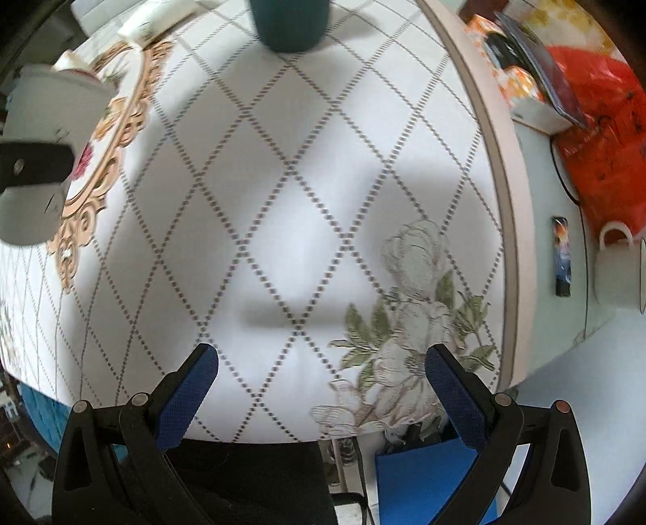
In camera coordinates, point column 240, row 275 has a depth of 0.12 meters.
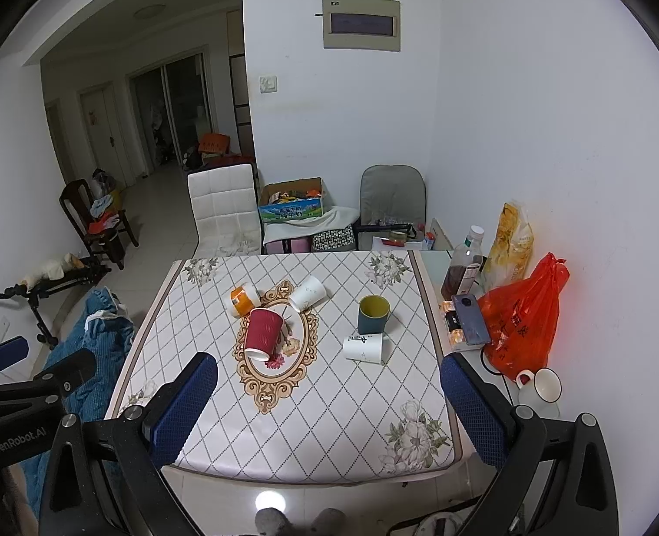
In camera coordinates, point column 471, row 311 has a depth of 0.60 meters.
